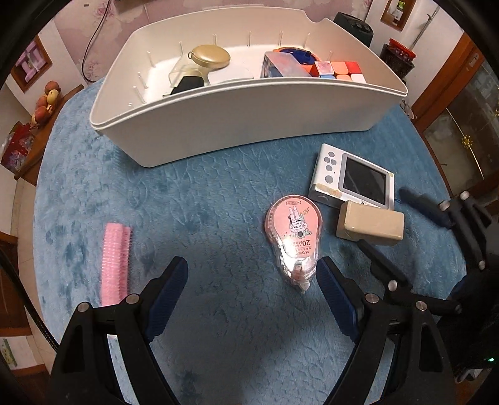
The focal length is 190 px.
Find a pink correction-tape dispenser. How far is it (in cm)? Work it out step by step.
Pixel: (295, 234)
Endpoints: (287, 278), (296, 195)
Apparent size = √((296 − 287)² + (278 − 195)²) = 83 px
Physical size ≈ 6.7 cm
Depth = focal length × physical size ÷ apparent size = 190 × 6.7 ÷ 83 = 15.3 cm
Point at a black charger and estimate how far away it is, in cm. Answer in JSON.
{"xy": [190, 84], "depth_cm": 18.5}
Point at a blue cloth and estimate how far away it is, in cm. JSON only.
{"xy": [203, 202], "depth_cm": 16.7}
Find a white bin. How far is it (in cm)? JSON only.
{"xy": [249, 106], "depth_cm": 12.9}
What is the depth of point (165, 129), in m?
0.128
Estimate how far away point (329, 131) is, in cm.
19.0
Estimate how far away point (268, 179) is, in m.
0.176
